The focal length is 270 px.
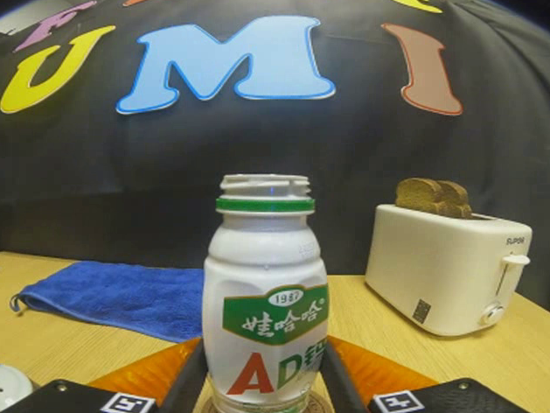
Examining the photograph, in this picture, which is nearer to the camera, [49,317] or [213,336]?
[213,336]

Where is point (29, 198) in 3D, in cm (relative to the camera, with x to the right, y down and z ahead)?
(-56.9, -6.6, 41.0)

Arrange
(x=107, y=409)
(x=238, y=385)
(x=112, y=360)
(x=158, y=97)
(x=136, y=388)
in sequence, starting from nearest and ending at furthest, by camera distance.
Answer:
(x=107, y=409) < (x=136, y=388) < (x=238, y=385) < (x=112, y=360) < (x=158, y=97)

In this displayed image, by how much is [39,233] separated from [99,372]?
0.505m

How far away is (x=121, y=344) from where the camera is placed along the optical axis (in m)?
0.195

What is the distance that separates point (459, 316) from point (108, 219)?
22.42 inches

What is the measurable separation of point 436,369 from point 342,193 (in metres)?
0.317

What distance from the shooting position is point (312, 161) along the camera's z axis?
40.3 cm

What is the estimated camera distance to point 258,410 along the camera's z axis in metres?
0.096

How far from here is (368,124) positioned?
1.283 ft

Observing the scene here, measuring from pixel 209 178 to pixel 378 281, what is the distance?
30.7 centimetres

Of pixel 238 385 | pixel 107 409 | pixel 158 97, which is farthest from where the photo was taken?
pixel 158 97

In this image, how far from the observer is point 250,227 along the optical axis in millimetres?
101

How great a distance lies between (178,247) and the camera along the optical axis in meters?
0.428

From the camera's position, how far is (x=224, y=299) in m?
0.096

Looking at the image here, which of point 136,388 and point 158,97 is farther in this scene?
point 158,97

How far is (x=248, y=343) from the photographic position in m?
0.093

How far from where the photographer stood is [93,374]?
0.141m

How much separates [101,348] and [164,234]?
0.867 ft

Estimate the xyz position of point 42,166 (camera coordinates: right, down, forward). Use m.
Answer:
(-0.492, -0.138, 0.393)

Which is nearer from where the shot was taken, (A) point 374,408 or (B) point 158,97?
(A) point 374,408

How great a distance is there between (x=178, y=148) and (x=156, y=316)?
11.35 inches

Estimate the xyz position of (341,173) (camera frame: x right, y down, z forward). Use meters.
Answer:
(0.105, -0.062, 0.407)
